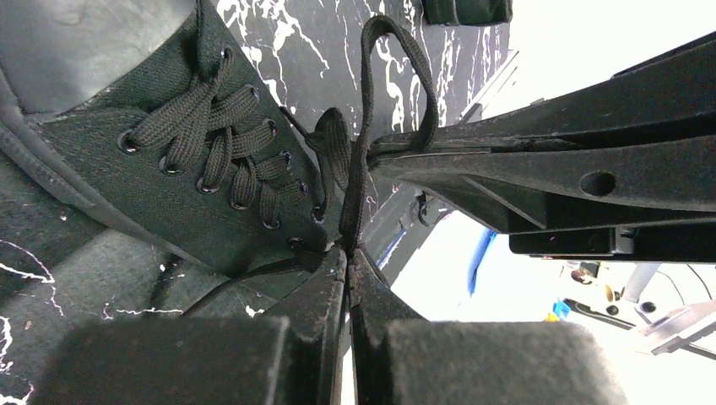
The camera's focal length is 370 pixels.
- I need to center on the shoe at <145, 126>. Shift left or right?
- left
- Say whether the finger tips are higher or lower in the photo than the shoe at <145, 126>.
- lower
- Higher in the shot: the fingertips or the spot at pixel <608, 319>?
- the fingertips
